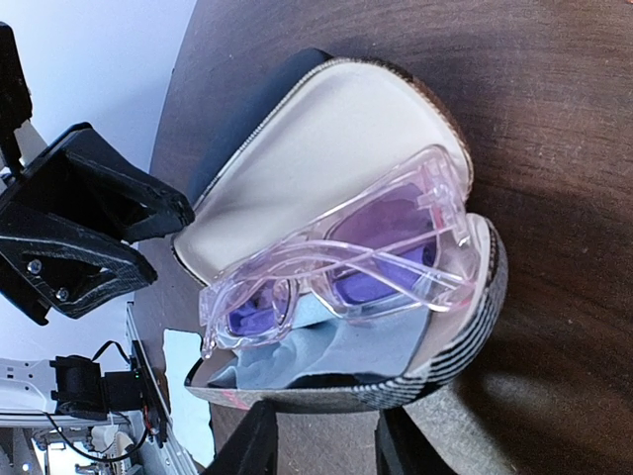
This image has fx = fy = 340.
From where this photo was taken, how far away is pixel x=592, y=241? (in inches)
2.8 in
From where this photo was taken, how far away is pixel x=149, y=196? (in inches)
5.0 in
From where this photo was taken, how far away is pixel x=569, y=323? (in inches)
2.9 in
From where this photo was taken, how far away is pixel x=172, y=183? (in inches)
14.6 in
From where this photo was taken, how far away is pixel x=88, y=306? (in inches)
5.2 in
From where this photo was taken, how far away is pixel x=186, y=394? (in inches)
11.5 in
